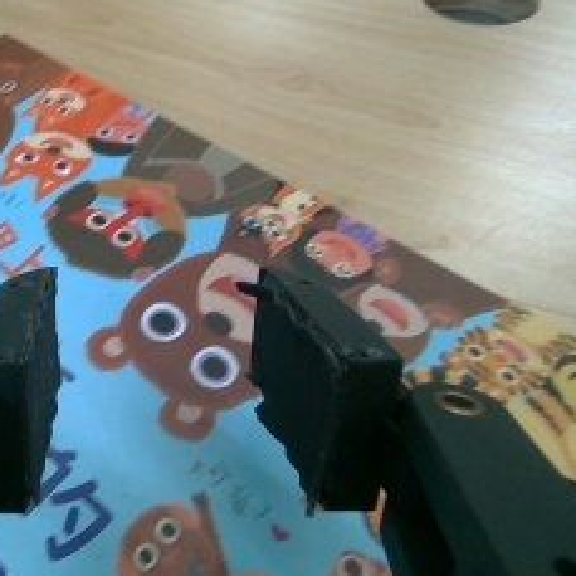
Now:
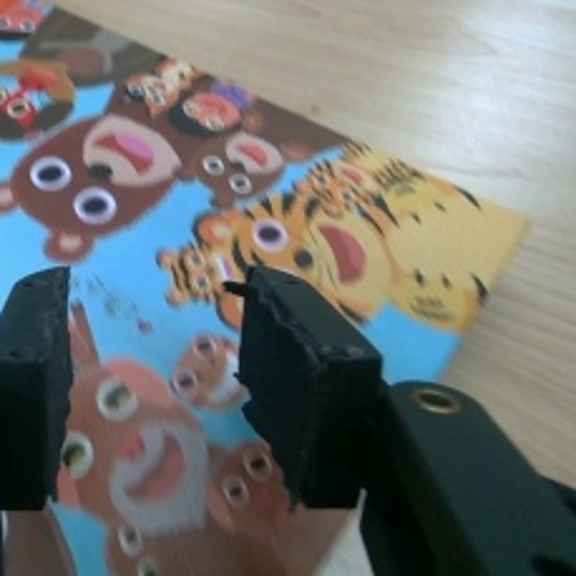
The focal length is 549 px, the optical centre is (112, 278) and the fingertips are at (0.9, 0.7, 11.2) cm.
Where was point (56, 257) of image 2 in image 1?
[173, 431]
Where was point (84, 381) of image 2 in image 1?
out of view
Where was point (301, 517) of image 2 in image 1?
out of view
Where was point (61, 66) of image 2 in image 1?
[169, 188]
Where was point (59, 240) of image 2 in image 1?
[176, 409]
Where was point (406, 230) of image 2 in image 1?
out of view
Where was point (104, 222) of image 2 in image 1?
[225, 389]
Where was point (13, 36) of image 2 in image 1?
[116, 149]
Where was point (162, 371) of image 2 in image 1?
out of view
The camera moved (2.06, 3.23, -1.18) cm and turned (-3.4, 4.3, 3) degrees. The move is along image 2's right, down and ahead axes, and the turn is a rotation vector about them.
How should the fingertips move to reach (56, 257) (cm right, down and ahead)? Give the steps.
In image 1: (173, 431)
Lens distortion: small
Corrected for the turn = (173, 431) rotated by (3.4, -4.3, -3) degrees = (138, 393)
Shift in y = 393 - 257 = 136 px
Pixels from centre = 393 - 278 = 115 px
Depth = (focal length × move down - pixels from centre × move ahead) / shift = (549 × 3.23 - 115 × (-1.18)) / 136 = (1773.27 - (-135.7)) / 136 = 1908.97 / 136 = 14.0 cm
Right of the camera = (x - centre x) × depth / focal length = (56 - 112) × 14.0 / 549 = -1.4 cm
Down from the camera = (y - centre y) × depth / focal length = (257 - 278) × 14.0 / 549 = -0.5 cm
From the fingertips = (right, down, depth) - fingertips = (-1.4, -0.5, 14.0) - (0.9, 0.7, 11.2) = (-2.3, -1.2, 2.8) cm
Would closing now pinch that exact spot? no
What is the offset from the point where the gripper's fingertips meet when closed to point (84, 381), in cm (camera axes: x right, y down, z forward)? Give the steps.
In image 1: out of view, so can't triangulate
Estimated depth ≈ 12.0 cm
Right of the camera = (x - centre x) × depth / focal length = (84 - 112) × 12.0 / 549 = -0.6 cm
Down from the camera = (y - centre y) × depth / focal length = (381 - 278) × 12.0 / 549 = 2.3 cm
From the fingertips = (right, down, depth) - fingertips = (-0.6, 2.3, 12.0) - (0.9, 0.7, 11.2) = (-1.5, 1.6, 0.8) cm
Would closing now pinch that exact spot? maybe
